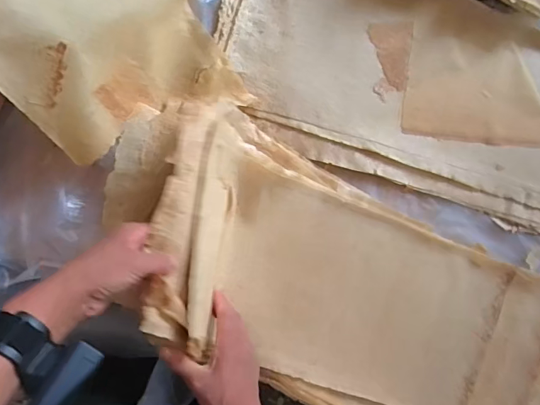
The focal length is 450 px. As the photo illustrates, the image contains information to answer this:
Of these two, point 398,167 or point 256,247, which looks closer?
point 256,247

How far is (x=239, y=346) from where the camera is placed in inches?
20.41

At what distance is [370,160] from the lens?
2.256 ft

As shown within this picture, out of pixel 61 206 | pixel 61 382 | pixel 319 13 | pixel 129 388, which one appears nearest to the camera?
pixel 61 382

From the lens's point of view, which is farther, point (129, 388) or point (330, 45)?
point (129, 388)

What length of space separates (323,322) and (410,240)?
0.18 m

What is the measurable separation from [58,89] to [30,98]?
32mm

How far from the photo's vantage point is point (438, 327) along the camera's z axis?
69.4 cm

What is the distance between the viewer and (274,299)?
2.093ft

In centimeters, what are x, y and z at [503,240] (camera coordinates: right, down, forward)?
(38.7, 6.3, 73.6)

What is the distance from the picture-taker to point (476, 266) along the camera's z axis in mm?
689

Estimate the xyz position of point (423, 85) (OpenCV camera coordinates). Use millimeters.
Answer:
(237, -181, 682)

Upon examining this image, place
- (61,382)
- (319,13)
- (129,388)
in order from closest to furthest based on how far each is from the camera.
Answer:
(61,382) < (319,13) < (129,388)

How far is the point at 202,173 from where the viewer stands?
0.53m

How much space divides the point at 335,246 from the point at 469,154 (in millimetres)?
269

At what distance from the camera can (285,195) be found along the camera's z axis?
2.049 ft

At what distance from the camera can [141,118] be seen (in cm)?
59.2

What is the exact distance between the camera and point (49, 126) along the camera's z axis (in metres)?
0.55

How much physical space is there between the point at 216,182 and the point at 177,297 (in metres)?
0.15

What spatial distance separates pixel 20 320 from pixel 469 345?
24.39 inches

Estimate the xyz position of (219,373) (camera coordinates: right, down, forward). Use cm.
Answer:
(-5.4, 18.5, 49.4)

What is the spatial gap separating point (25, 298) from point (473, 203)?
642 mm
